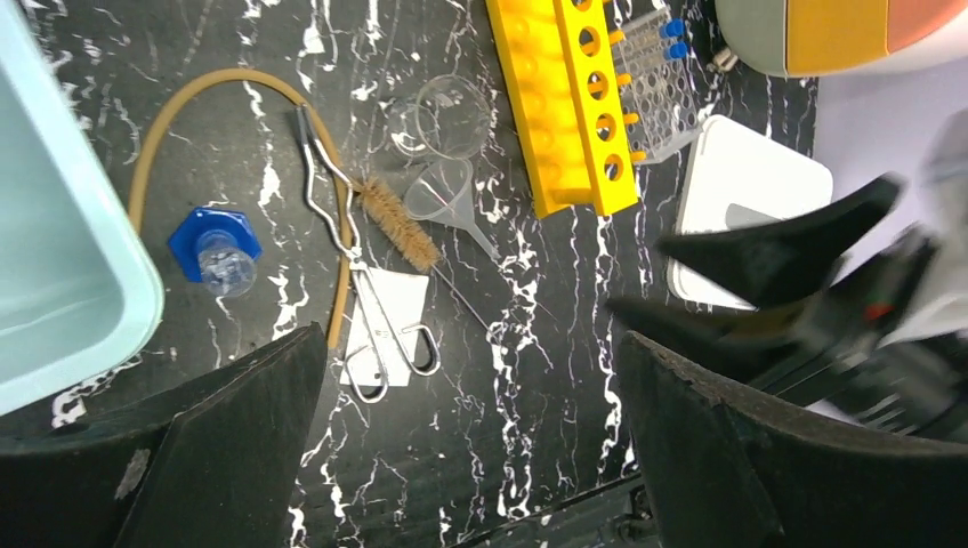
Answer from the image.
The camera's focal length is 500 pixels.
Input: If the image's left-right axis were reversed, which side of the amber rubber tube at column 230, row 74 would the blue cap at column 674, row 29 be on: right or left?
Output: Left.
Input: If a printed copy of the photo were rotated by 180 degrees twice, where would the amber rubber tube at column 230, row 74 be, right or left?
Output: Left.
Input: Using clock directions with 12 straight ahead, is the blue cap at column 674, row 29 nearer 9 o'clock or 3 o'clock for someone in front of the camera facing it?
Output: 9 o'clock.
